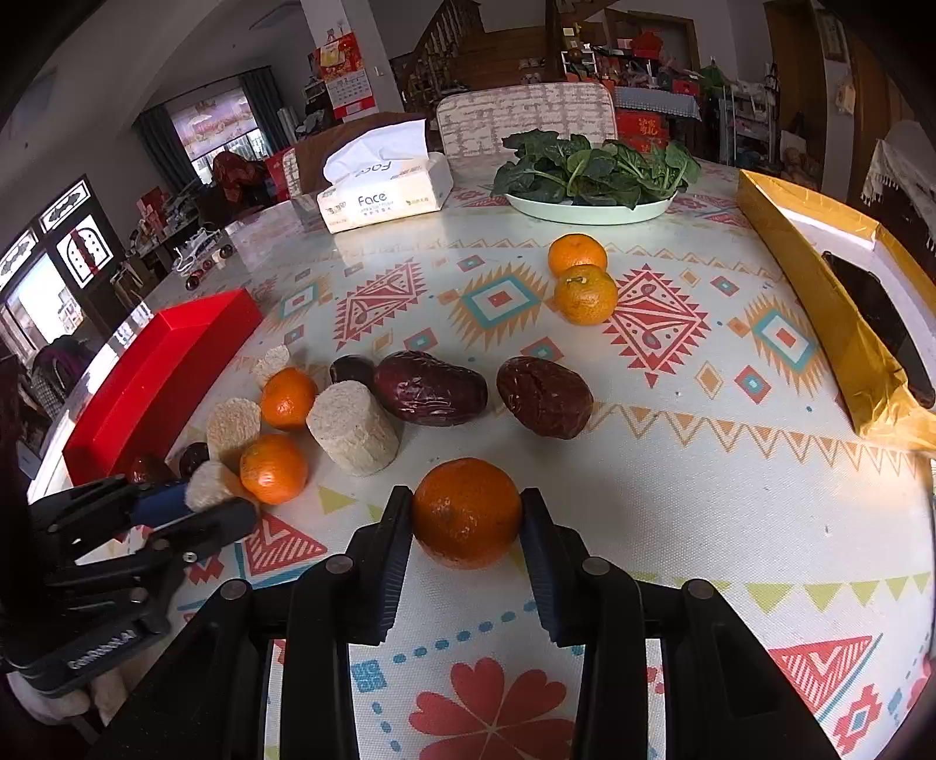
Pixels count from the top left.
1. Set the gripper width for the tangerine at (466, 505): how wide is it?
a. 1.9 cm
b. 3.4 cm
b
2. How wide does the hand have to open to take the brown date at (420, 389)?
2.9 cm
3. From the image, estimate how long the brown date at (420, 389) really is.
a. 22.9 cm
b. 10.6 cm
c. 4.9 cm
c
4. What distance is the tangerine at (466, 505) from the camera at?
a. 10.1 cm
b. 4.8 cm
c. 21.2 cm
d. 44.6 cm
a
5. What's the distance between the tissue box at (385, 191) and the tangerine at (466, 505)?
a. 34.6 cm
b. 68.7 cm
a
